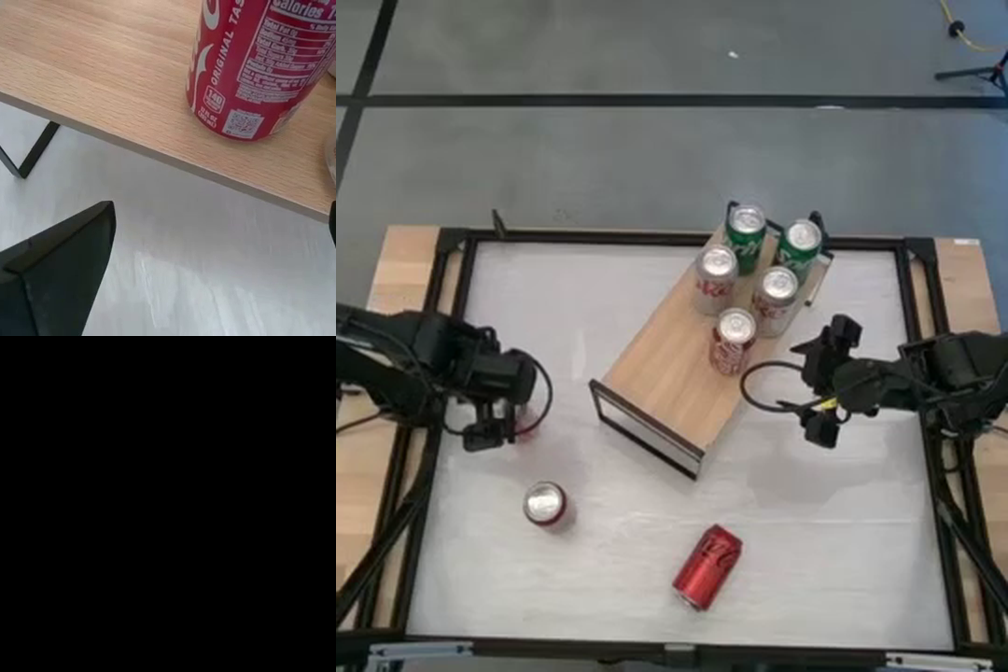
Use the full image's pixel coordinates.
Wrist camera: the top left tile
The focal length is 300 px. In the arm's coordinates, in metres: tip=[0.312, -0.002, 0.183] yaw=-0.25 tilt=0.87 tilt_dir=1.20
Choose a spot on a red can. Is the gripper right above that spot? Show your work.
Red can: at (273, 65)
Where the gripper would land: (177, 288)
Offset right in the picture ≈ 0.018 m
Offset up in the picture ≈ 0.060 m
Picture right, in the arm's axes = (cos(yaw), sin(yaw)) = (cos(-0.25), sin(-0.25)) = (0.969, -0.247)
Picture up, in the arm's axes = (-sin(yaw), cos(yaw)) = (0.247, 0.969)
Move = offset right × picture right + offset up × picture up = 0.018 × (0.969, -0.247) + 0.060 × (0.247, 0.969) = (0.032, 0.054) m
Goal = tip + move = (0.312, -0.002) + (0.032, 0.054) = (0.344, 0.052) m
Distance to move = √(0.032² + 0.054²) = 0.063 m
Lined up (within 0.02 m)? 0.063 ≥ 0.02, so no
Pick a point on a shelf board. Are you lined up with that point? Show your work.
Shelf board: at (106, 85)
Where the gripper would land: (177, 288)
Offset right in the picture ≈ -0.061 m
Offset up in the picture ≈ 0.092 m
Picture right, in the arm's axes = (cos(yaw), sin(yaw)) = (cos(-0.25), sin(-0.25)) = (0.969, -0.247)
Picture up, in the arm's axes = (-sin(yaw), cos(yaw)) = (0.247, 0.969)
Move = offset right × picture right + offset up × picture up = -0.061 × (0.969, -0.247) + 0.092 × (0.247, 0.969) = (-0.036, 0.104) m
Goal = tip + move = (0.312, -0.002) + (-0.036, 0.104) = (0.276, 0.102) m
Distance to move = √((-0.036)² + 0.104²) = 0.110 m
Lined up (within 0.02 m)? 0.110 ≥ 0.02, so no
